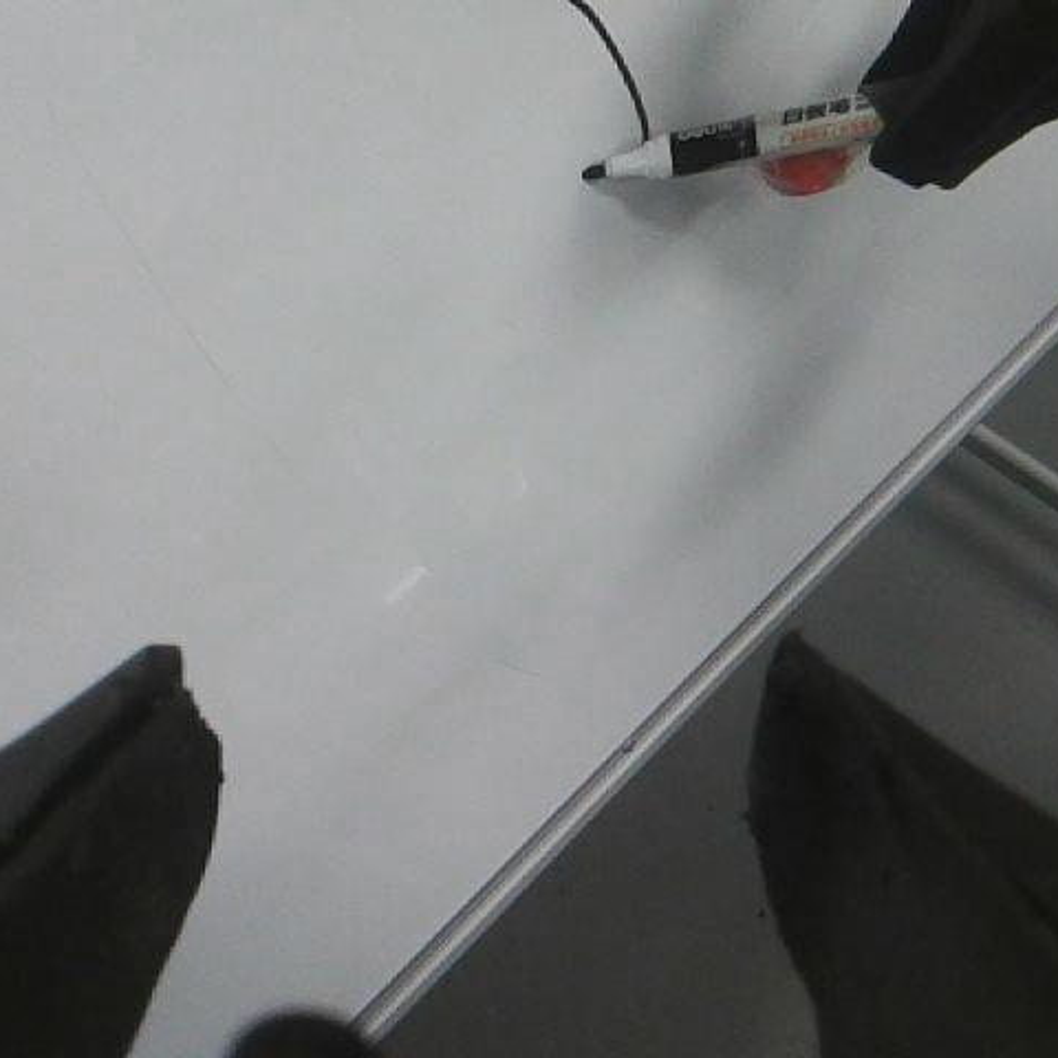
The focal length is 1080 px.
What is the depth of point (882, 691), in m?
1.163
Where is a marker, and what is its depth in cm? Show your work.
Position in the image: (843, 122)
Edges: (582, 176), (878, 115)
Size in the image = √((878 − 582)² + (176 − 115)²) = 302 px
Physical size ≈ 9.7 cm
Depth = focal length × physical size ÷ size in the image = 1080 × 9.7 ÷ 302 = 34.7 cm
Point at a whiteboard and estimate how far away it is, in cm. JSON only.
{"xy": [225, 329], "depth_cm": 32.3}
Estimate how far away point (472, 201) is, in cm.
35.7
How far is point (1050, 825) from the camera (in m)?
0.079
